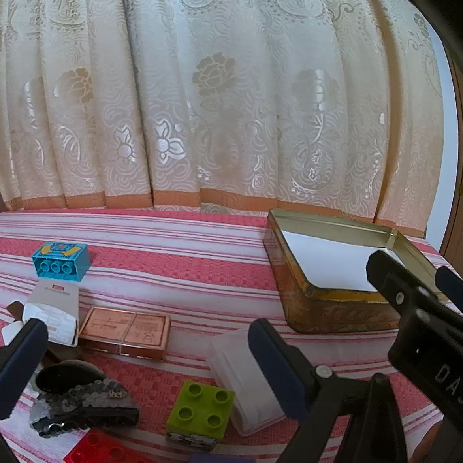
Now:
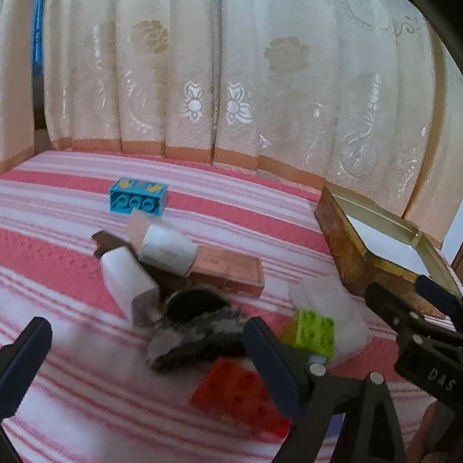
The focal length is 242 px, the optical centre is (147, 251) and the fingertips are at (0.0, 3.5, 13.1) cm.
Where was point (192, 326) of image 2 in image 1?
[63, 399]
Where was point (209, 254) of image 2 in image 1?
[110, 318]
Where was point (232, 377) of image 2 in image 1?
[99, 449]
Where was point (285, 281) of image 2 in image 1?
[204, 334]
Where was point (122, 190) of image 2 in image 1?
[43, 256]
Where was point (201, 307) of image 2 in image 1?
[75, 381]
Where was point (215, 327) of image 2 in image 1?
[85, 401]
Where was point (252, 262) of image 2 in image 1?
[157, 322]
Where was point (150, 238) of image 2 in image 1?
[29, 315]
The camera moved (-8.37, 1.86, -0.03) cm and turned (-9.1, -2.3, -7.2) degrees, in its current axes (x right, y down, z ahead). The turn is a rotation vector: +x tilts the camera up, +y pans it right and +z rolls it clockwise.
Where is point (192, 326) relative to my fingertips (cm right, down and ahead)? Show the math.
Match in image 1: (63, 399)
Lens distortion: too large to triangulate
Depth ≈ 14.0 cm
Right of the camera ≈ 2.8 cm
Down from the camera ≈ 4.5 cm
Offset = (right, down, depth) - fingertips = (2.8, 4.5, 14.0) - (0.0, 3.5, 13.1) = (2.8, 1.0, 0.9) cm
Between the fingers? maybe
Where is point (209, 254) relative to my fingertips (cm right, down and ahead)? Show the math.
Match in image 1: (110, 318)
Lens distortion: small
With the camera's turn undone = (110, 318) rotated by (9.1, 2.3, 7.2) degrees = (115, 274)
Parallax in x = 115 - 209 = -94 px
Pixels from centre = 115 - 147 = -32 px
Depth = (focal length * move right - pixels from centre * move ahead) / parallax = (242 * (-8.37) - (-32) * (-0.03)) / (-94) = (-2025.54 - 0.96) / (-94) = -2026.5 / (-94) = 21.6 cm
Right of the camera ≈ 5.7 cm
Down from the camera ≈ 0.2 cm
Offset = (right, down, depth) - fingertips = (5.7, 0.2, 21.6) - (0.0, 3.5, 13.1) = (5.7, -3.3, 8.5) cm
Between the fingers? no
